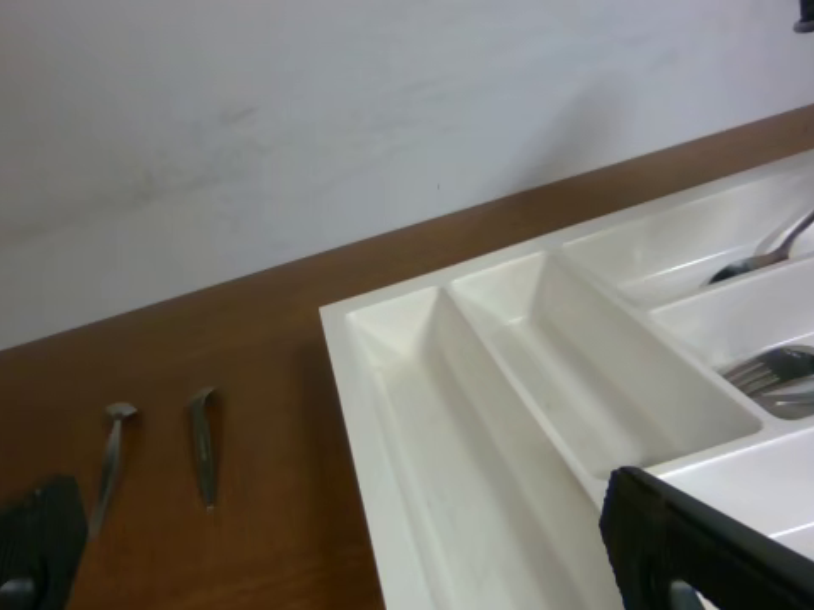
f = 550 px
**Question:** Am I closer to the spoon at 117,412 or to the fork at 792,363?
**Answer:** fork

